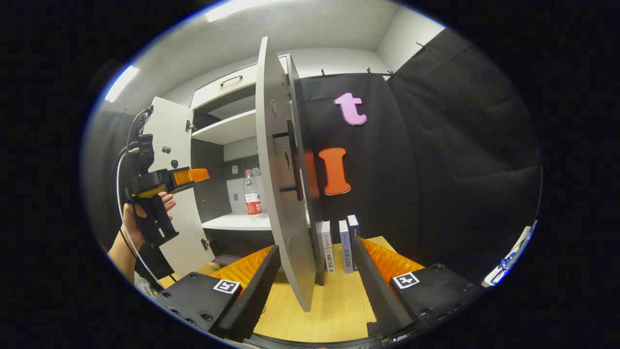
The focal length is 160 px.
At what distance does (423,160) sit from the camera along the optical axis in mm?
790

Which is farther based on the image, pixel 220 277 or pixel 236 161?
pixel 236 161

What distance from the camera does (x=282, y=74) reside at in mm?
383

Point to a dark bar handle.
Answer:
[295,159]

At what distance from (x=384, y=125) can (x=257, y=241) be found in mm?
1091

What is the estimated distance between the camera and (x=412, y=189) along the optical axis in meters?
0.845

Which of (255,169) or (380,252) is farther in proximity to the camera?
(255,169)

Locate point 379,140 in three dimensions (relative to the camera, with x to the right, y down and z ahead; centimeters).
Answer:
(43.0, -26.5, 87.7)

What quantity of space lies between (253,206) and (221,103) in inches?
22.27

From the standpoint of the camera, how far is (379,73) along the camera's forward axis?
895 mm

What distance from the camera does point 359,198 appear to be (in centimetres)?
89.6

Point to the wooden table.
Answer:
(329, 305)

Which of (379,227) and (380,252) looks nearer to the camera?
(380,252)

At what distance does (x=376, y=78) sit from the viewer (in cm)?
87.2

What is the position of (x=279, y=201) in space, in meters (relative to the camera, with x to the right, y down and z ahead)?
(-0.049, 0.041, 0.238)

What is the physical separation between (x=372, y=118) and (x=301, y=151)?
0.728 metres

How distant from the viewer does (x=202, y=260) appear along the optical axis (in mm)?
461

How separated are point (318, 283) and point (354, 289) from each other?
14.8 centimetres

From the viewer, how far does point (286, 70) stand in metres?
0.457

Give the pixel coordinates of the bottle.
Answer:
[251, 193]
